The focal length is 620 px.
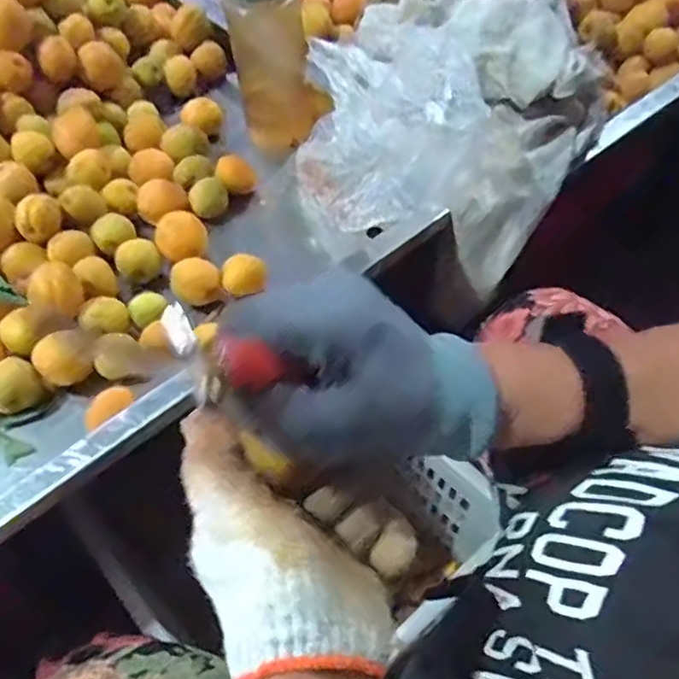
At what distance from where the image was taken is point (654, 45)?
2.646ft

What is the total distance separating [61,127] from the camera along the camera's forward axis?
69.9 centimetres

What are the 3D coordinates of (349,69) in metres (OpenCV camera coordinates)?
(0.008, -0.257, 0.618)

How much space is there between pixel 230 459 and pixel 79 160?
531mm

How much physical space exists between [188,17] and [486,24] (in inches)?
16.34

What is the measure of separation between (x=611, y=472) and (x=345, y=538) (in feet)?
0.390

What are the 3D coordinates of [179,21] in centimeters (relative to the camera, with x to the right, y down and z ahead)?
(-21.1, -41.3, 83.9)

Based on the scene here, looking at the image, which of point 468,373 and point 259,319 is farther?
point 468,373

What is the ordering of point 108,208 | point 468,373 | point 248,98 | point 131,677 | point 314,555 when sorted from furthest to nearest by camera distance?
point 248,98 > point 108,208 > point 131,677 > point 468,373 > point 314,555

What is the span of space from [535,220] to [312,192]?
238 mm

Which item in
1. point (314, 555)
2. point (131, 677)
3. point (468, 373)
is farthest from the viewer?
point (131, 677)

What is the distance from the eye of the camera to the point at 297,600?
218 mm

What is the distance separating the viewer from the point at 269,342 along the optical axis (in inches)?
9.45

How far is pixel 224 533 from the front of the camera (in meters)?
0.232

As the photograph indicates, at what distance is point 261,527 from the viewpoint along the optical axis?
0.232 meters

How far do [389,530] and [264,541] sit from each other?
0.070 m

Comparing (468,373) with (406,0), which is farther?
(406,0)

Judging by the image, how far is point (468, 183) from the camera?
60.9cm

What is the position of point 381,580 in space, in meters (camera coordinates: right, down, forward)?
(0.018, 0.106, 0.263)

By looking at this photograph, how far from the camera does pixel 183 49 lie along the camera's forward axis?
853mm

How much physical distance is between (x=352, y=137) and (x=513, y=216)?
17.5 centimetres

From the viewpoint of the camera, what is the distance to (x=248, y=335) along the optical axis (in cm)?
23.7

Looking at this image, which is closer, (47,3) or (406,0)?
(406,0)
